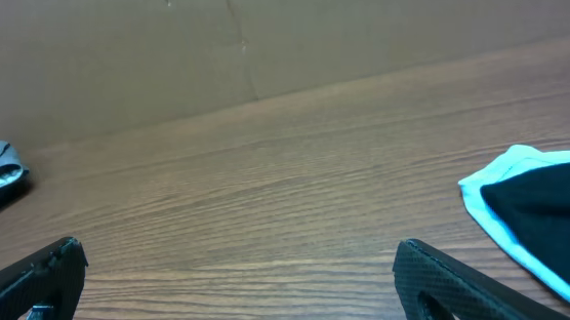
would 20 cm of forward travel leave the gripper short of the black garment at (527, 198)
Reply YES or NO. NO.
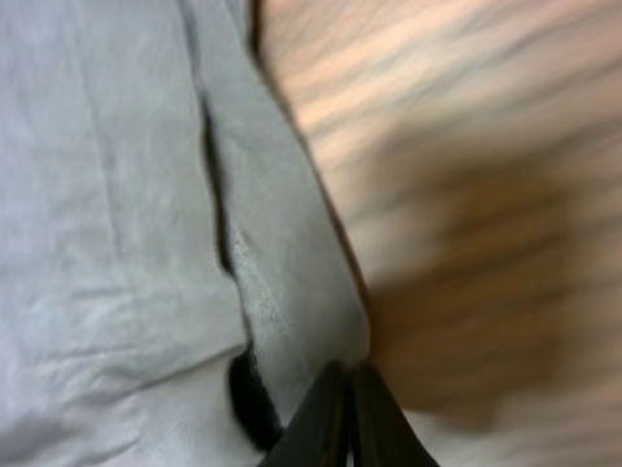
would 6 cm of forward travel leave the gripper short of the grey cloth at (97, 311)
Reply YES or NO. NO.
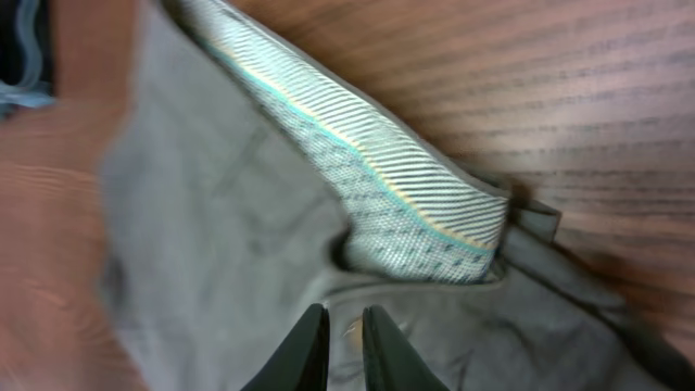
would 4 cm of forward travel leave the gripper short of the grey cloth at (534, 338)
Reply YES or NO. NO.
